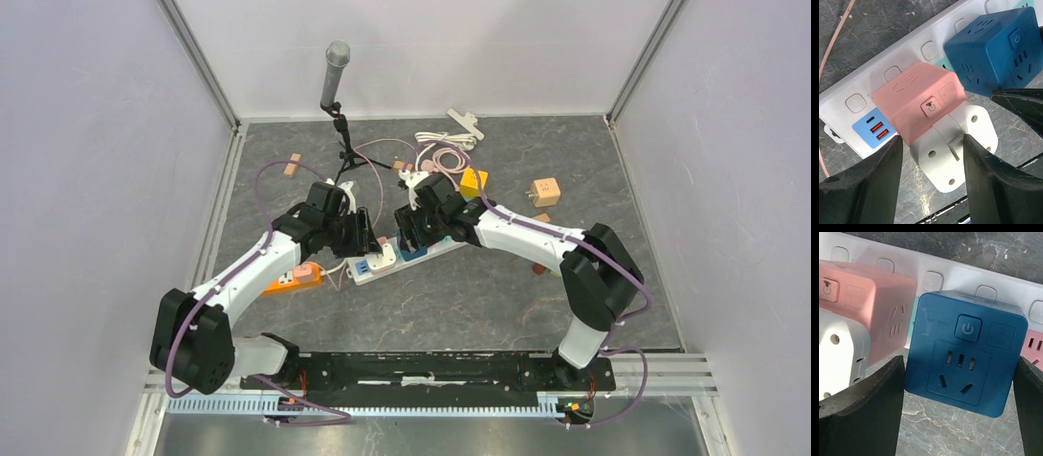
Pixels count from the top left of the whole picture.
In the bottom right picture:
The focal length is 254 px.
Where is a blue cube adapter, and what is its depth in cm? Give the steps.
Location: (965, 352)
Endpoints: (912, 335), (1015, 365)
Span in pixels = √((1015 − 912)² + (365 − 335)²) = 107 px
Actual span ≈ 5.7 cm
Depth = focal length × actual span ÷ span in pixels = 254 × 5.7 ÷ 107 = 13.5 cm
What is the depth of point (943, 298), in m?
0.132
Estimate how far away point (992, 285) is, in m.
0.187
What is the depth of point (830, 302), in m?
0.149
